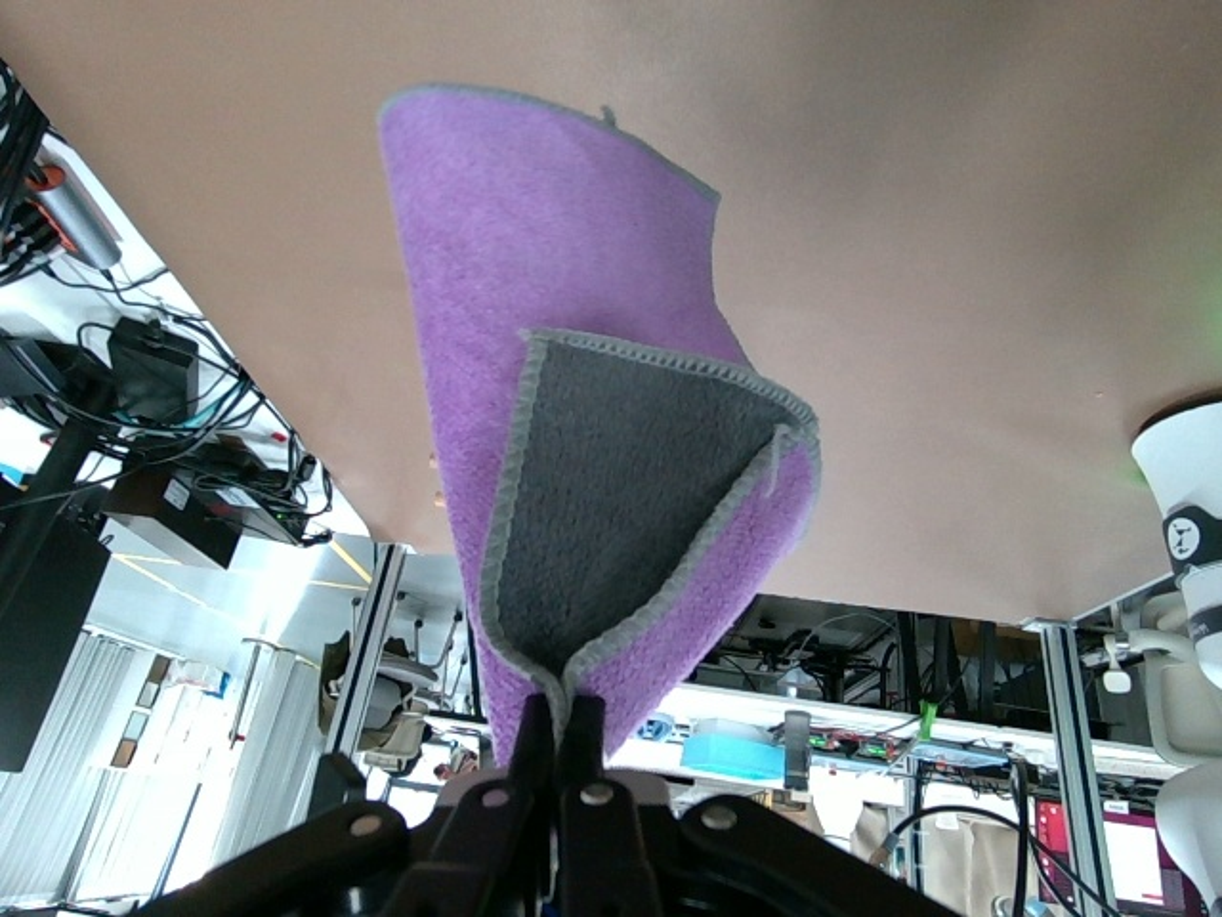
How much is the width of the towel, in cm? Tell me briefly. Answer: Close to 8.6 cm.
